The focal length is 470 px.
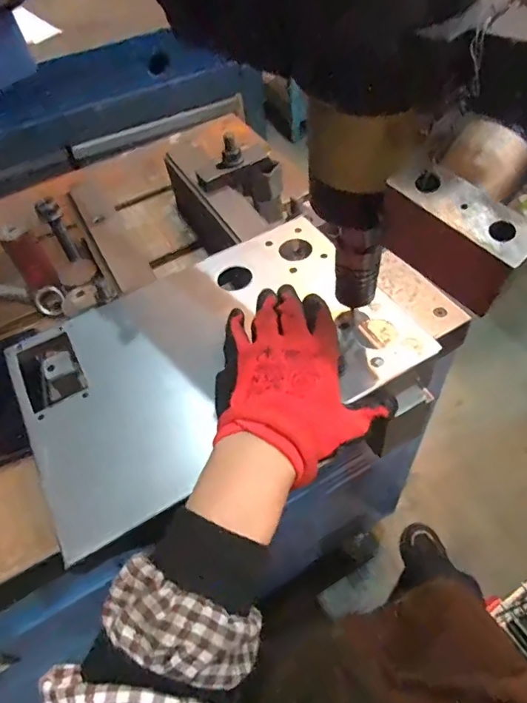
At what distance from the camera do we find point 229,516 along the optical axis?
0.26 metres

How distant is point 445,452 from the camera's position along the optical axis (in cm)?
126.6

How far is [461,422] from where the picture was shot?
1292 mm

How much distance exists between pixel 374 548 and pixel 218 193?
0.89 meters

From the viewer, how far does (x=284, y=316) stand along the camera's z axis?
1.177 feet

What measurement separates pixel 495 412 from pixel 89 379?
1.19m

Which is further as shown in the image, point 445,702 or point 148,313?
point 445,702

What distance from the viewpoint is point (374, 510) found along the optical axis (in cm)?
111.5

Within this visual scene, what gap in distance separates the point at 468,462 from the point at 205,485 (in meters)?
1.15

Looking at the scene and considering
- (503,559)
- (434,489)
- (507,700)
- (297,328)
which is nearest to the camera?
(297,328)

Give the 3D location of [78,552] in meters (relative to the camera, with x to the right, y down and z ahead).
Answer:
(-0.119, 0.129, 0.303)

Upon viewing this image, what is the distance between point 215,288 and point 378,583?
92.9 centimetres

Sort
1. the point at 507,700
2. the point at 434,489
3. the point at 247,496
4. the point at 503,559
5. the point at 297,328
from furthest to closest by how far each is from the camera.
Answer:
1. the point at 434,489
2. the point at 503,559
3. the point at 507,700
4. the point at 297,328
5. the point at 247,496

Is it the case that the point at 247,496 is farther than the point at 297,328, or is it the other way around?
the point at 297,328

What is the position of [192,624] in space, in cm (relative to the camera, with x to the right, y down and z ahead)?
(-3.4, 13.2, 22.8)

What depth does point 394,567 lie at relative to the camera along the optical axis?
3.584 ft

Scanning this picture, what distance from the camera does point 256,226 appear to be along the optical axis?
0.54 metres

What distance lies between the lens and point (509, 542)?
40.92 inches

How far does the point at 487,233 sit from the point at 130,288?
1.257 ft

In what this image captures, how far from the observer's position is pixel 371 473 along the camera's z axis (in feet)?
3.68

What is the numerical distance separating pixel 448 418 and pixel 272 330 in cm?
110.3

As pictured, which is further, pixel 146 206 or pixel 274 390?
pixel 146 206

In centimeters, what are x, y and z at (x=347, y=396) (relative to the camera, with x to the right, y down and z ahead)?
(6.1, 3.2, 34.2)
